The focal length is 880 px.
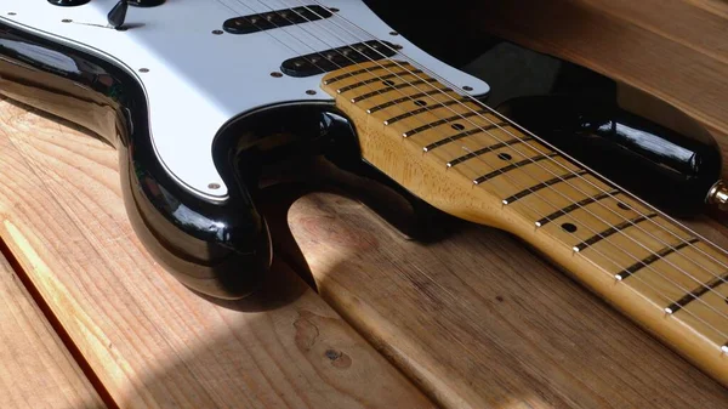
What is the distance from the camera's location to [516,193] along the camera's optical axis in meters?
0.56

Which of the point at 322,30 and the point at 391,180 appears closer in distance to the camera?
the point at 391,180

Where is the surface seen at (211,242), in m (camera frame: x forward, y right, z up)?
(0.58, -0.10, -0.02)

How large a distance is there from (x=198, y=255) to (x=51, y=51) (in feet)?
0.93

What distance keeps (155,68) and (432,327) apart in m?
0.32

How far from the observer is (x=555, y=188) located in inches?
22.5

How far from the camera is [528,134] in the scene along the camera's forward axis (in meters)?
0.66

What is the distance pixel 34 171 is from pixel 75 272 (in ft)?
0.47

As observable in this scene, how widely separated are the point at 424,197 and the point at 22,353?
0.30m

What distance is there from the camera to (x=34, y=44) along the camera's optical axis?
30.1 inches

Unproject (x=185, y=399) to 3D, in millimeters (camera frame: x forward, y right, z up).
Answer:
(567, -115, -125)

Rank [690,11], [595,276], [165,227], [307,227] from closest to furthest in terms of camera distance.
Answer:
[595,276], [165,227], [307,227], [690,11]

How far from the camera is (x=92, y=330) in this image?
2.02 ft

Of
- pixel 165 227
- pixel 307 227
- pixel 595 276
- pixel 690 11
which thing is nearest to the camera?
pixel 595 276

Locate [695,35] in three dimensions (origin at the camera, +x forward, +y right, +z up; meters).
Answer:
(1.03, 0.39, 0.20)

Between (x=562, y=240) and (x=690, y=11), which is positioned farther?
(x=690, y=11)

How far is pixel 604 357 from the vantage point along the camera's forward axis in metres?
0.61

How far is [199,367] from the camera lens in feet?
1.93

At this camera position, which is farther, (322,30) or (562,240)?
(322,30)

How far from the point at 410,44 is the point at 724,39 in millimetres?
447

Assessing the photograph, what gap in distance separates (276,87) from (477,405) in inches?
11.8

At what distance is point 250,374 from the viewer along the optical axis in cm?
59

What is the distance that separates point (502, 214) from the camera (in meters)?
0.55
